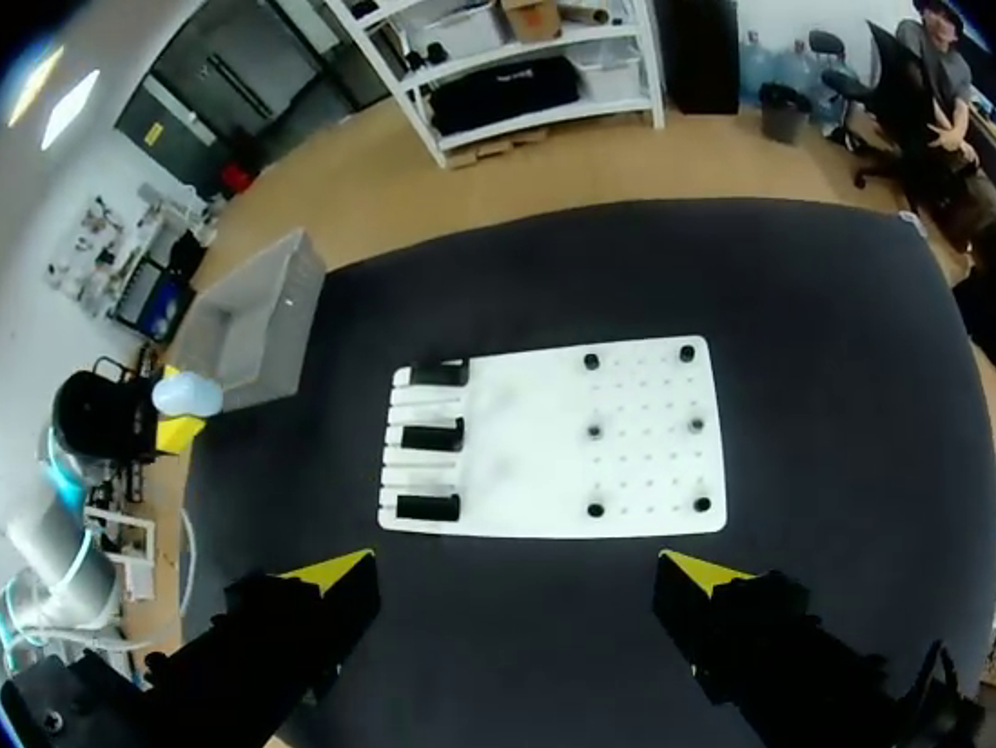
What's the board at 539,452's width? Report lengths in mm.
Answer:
158 mm
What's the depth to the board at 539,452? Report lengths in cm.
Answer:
30.9 cm
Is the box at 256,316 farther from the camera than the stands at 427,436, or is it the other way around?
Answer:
the box
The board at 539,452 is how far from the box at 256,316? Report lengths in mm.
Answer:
566 mm
